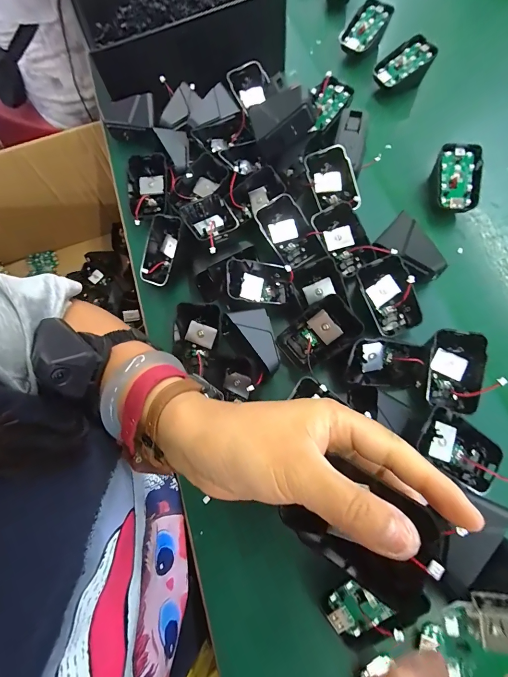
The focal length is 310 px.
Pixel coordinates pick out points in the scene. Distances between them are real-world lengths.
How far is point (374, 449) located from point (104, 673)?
182 millimetres

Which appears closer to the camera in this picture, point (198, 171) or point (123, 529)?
point (123, 529)

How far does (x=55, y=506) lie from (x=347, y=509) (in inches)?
5.61

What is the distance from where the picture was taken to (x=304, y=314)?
0.27 m

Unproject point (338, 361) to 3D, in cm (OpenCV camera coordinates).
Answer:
(7.3, 2.0, 26.8)

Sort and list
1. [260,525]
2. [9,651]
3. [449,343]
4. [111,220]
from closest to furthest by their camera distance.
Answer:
[9,651], [449,343], [260,525], [111,220]

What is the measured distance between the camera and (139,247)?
0.34 meters

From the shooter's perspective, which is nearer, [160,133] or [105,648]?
[105,648]

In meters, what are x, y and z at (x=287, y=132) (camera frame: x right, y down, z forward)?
(0.035, -0.213, 0.323)

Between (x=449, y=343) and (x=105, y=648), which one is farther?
(x=449, y=343)

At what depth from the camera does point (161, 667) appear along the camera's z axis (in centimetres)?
20.6

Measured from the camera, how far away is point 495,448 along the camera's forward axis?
0.815 ft

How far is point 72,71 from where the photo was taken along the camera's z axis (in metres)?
0.64

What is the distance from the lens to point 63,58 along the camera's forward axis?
2.038 ft

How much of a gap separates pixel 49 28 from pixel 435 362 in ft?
2.78

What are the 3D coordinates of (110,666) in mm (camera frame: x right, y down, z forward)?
(-77, 175, 167)

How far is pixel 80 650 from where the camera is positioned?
0.15 metres

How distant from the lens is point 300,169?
0.36 m

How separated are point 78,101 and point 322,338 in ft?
2.67

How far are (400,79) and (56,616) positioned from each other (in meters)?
0.58

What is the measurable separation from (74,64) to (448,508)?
0.92 m

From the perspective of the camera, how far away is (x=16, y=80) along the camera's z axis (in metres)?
0.66

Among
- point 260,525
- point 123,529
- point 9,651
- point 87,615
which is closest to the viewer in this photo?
point 9,651
